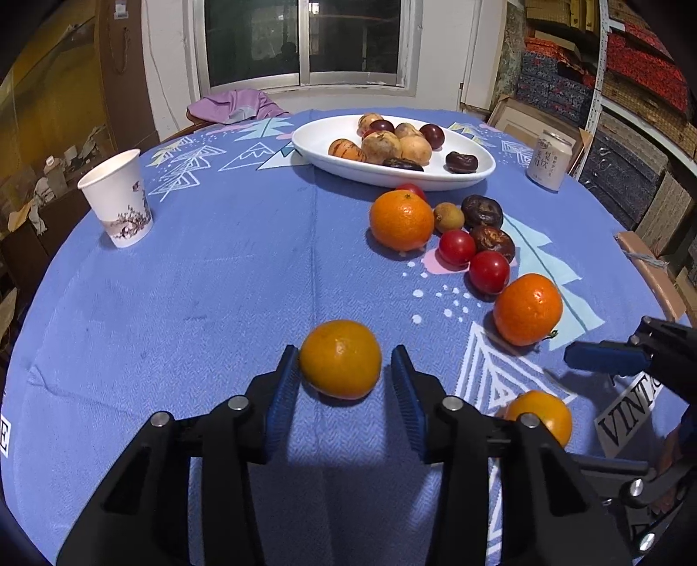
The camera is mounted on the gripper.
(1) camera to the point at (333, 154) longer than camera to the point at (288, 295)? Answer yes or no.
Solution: Yes.
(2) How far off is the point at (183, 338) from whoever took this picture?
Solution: 142 mm.
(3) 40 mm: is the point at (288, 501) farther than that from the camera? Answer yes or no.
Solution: Yes.
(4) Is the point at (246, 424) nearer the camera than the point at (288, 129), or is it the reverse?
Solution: The point at (246, 424).
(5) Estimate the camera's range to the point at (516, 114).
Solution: 1007 mm.
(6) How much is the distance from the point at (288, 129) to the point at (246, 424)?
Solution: 464 mm.
